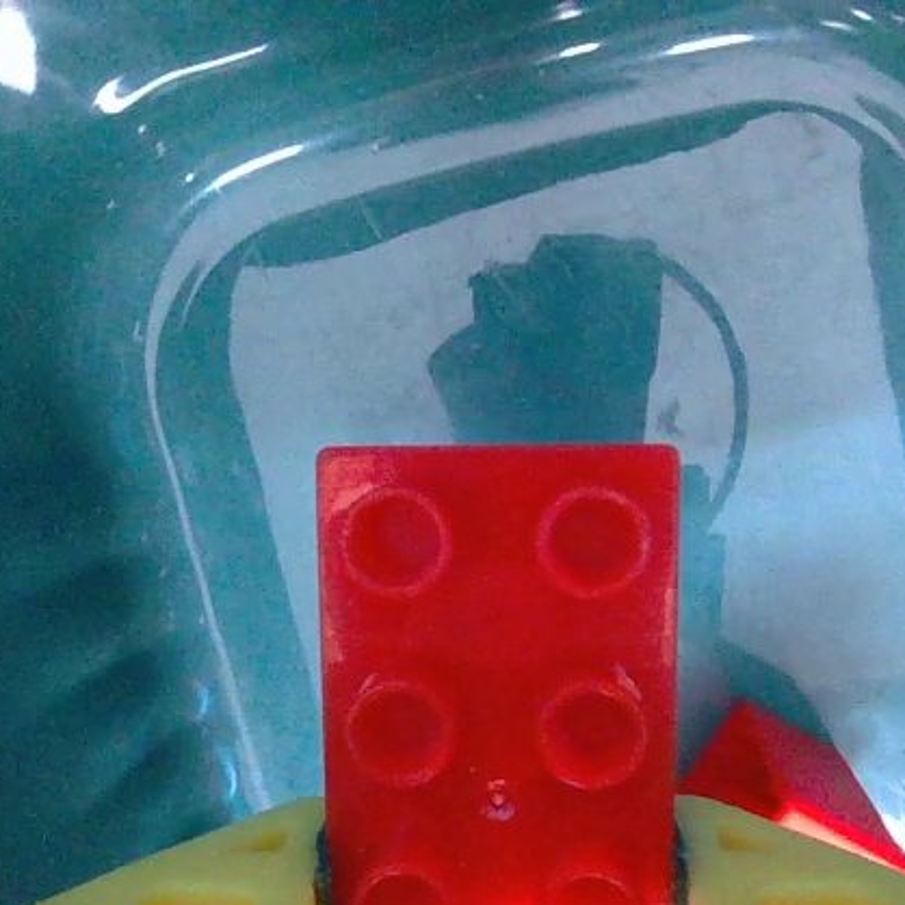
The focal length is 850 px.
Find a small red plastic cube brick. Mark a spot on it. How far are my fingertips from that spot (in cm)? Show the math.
Where the fingertips would meet: at (502, 843), depth ≈ 9.3 cm
Small red plastic cube brick: at (499, 579), depth ≈ 7.1 cm
Forward = object depth - fingertip depth = 7.1 - 9.3 = -2.2 cm
Right of the fingertips ≈ -0.1 cm
Down from the fingertips ≈ -3.0 cm
Straight-line distance = √(forward² + right² + down²) = √((-2.2)² + (-0.1)² + (-3.0)²) = 3.7 cm
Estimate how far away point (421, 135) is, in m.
0.12
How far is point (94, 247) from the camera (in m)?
0.12
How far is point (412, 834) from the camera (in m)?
0.07
